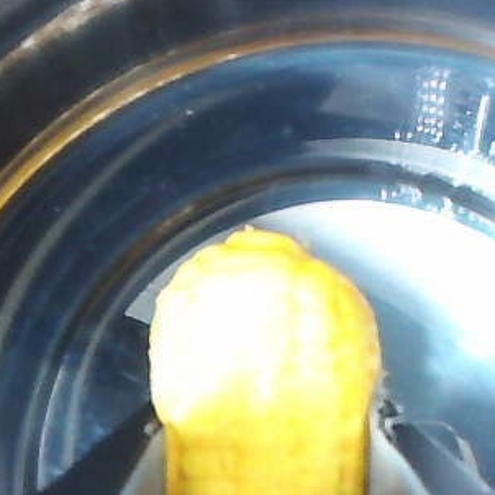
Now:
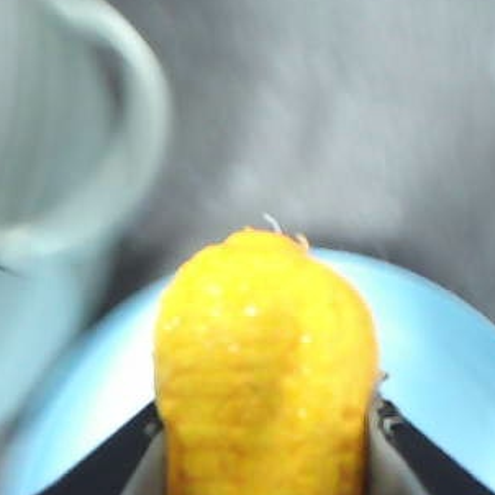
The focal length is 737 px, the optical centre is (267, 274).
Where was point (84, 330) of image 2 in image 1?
out of view
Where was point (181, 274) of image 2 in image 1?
moved
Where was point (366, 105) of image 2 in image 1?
out of view
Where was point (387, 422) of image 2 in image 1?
on the gripper
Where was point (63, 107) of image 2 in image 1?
out of view
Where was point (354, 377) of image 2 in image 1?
moved
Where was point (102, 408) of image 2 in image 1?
out of view
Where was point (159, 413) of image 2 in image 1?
on the gripper
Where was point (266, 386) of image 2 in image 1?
moved
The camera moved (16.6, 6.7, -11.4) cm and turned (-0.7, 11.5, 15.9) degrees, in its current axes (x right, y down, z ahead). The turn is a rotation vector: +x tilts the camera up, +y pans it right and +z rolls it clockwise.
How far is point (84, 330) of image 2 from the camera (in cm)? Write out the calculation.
In image 1: out of view, so can't triangulate
Depth: about 27.0 cm
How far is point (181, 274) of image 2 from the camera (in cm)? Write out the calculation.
In image 1: it moved, so can't triangulate
Depth: about 12.0 cm
